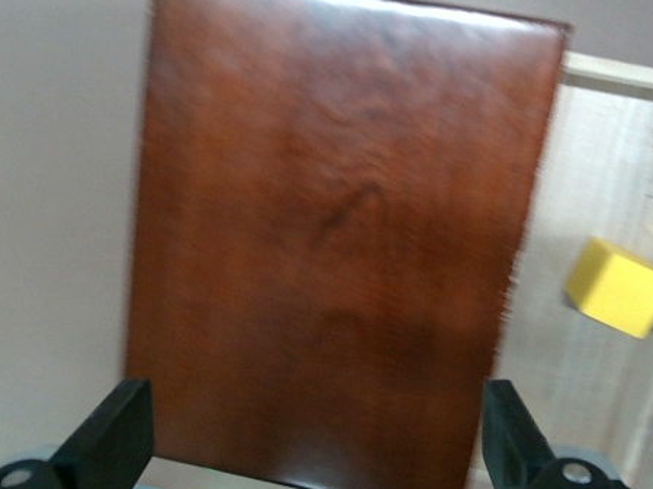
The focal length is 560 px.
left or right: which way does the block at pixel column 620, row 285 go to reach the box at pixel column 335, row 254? left
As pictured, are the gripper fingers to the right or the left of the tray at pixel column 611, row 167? left
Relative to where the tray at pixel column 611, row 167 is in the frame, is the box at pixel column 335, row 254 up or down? down
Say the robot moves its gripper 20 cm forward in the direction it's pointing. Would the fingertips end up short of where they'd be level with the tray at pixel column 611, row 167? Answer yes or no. yes
